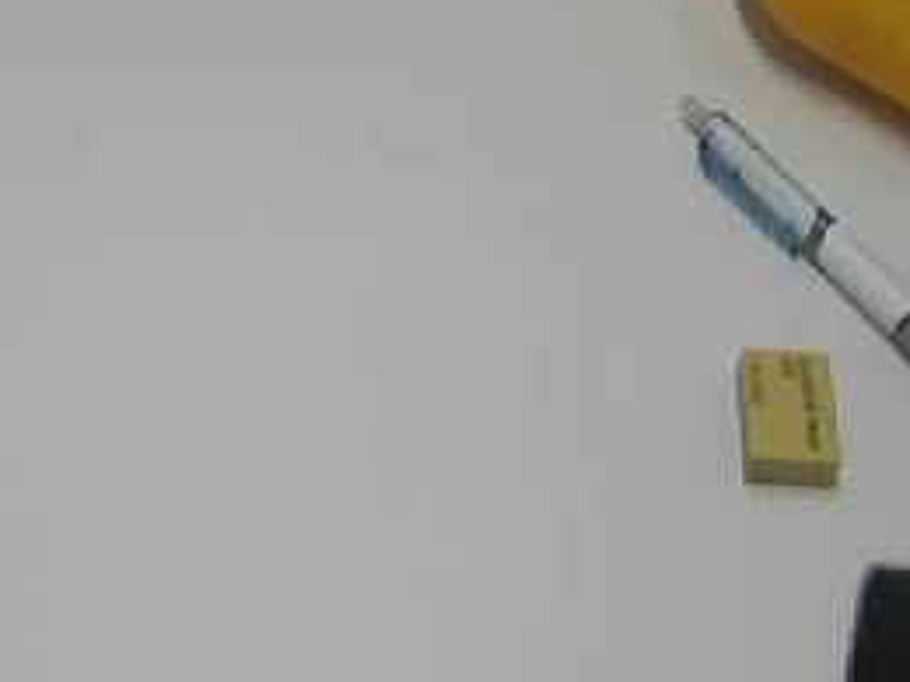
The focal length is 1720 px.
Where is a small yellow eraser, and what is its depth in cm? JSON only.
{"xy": [785, 393], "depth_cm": 41.6}
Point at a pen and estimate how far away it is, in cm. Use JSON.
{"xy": [754, 183], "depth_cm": 46.7}
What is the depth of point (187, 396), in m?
0.43
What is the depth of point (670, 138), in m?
0.49
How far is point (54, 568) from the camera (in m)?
0.40
